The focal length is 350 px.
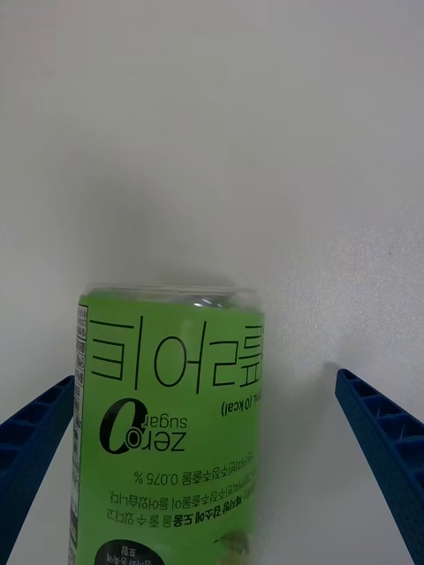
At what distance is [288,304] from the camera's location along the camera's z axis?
0.146m

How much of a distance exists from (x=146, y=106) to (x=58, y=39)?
0.187 ft

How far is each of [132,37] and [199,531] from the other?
197 mm

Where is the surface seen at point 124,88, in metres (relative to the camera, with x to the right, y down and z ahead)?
(-0.040, -0.091, 0.160)

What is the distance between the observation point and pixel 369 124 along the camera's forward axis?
140 mm

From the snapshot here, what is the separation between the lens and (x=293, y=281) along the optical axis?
145mm

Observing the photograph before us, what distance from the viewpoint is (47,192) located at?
166 mm

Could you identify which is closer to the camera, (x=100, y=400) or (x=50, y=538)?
(x=100, y=400)

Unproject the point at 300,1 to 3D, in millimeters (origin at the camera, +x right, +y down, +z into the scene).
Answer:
(38, -120, 146)

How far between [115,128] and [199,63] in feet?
0.156

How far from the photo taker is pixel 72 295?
16.3 centimetres

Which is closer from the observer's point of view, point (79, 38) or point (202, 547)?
point (202, 547)

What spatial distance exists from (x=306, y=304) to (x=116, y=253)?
8.8 cm

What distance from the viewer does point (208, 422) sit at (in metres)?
0.096

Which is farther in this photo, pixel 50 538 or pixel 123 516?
pixel 50 538

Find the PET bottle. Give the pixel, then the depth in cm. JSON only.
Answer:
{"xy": [168, 423], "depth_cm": 9.3}

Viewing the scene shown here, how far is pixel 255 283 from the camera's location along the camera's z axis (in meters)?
0.148

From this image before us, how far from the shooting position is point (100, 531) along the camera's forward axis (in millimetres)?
96
